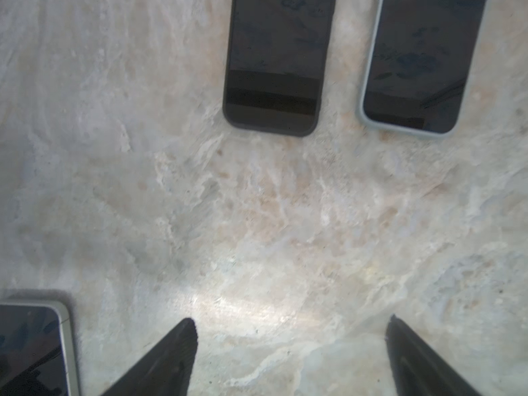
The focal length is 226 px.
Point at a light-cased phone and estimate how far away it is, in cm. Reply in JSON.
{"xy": [419, 66], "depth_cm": 16.2}
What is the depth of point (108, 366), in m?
0.206
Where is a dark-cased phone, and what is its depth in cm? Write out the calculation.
Pixel: (275, 66)
Edge pixels: (227, 60), (325, 69)
Size in pixels = √((325 - 227)² + (69 - 60)²) = 98 px
Physical size ≈ 7.3 cm
Distance from the camera = focal length · physical size / size in pixels = 226 · 7.3 / 98 = 16.8 cm
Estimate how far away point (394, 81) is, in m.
0.164
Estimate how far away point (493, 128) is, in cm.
17.4
